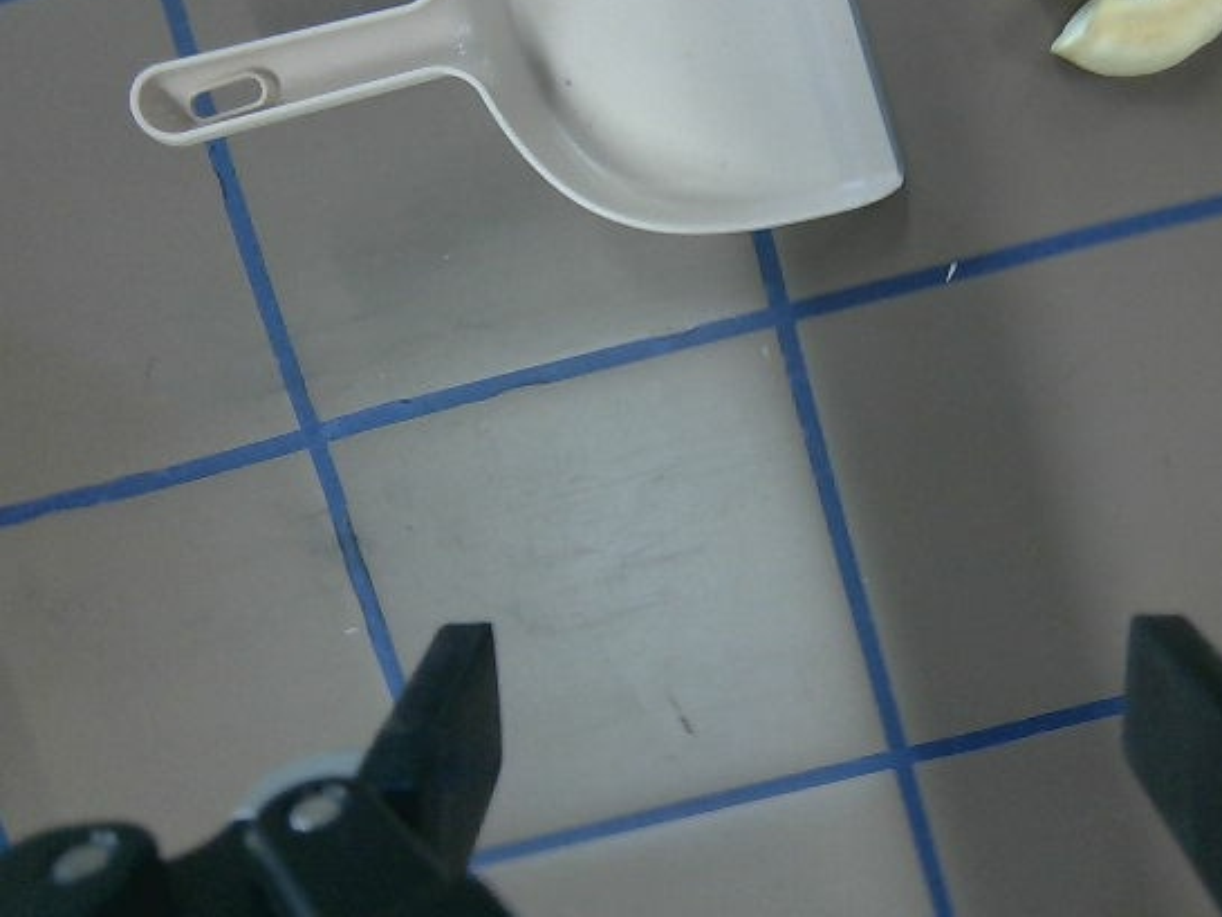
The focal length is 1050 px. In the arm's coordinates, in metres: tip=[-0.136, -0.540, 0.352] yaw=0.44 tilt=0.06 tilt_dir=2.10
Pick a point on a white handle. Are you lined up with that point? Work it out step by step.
White handle: pixel (220, 93)
Where the gripper would land: (781, 351)
Offset right in the image ≈ -0.242 m
Offset up in the image ≈ 0.123 m
Image right, in the arm's axes = (cos(yaw), sin(yaw)) = (cos(0.44), sin(0.44)) = (0.905, 0.426)
Image up, in the arm's axes = (-sin(yaw), cos(yaw)) = (-0.426, 0.905)
Move = offset right * image right + offset up * image up = -0.242 * (0.905, 0.426) + 0.123 * (-0.426, 0.905) = (-0.271, 0.008) m
Target = tip + move = (-0.136, -0.540) + (-0.271, 0.008) = (-0.407, -0.532) m
Distance to move = sqrt((-0.271)^2 + 0.008^2) = 0.271 m
Lined up (within 0.02 m)? 0.271 >= 0.02, so no
